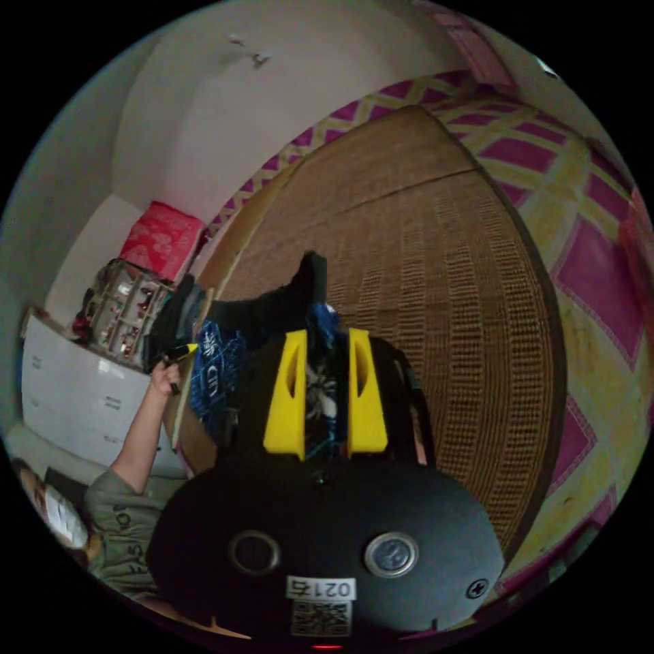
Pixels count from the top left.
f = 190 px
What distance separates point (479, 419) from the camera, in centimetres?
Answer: Close to 14.9 centimetres.
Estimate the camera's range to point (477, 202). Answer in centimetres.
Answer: Point (477, 202) sits about 22.6 centimetres away.
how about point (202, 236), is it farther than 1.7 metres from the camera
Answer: Yep.
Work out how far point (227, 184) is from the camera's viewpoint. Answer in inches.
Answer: It's roughly 70.8 inches from the lens.
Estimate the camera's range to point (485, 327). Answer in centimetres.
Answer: 17.8 centimetres.
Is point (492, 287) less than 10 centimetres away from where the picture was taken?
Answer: Nope.
